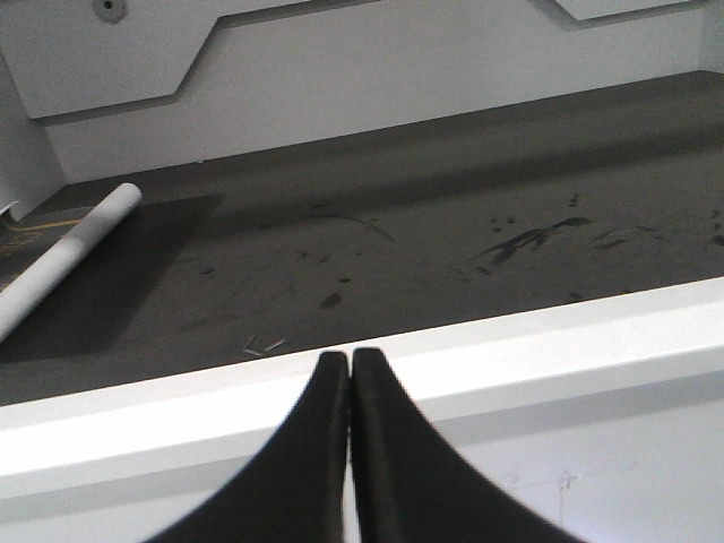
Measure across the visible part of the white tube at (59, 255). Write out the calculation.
Actual size ≈ 3.2 cm
Edge pixels: (50, 247), (72, 268)
Size in the image = √((72 − 50)² + (268 − 247)²) = 30 px
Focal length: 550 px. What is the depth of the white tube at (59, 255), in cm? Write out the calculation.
Distance = focal length × actual size ÷ size in the image = 550 × 3.2 ÷ 30 = 58.7 cm
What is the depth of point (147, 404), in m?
0.36
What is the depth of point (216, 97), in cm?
102.7
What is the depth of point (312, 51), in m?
1.00
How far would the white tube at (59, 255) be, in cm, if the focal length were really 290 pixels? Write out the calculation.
Distance = focal length × actual size ÷ size in the image = 290 × 3.2 ÷ 30 = 30.9 cm
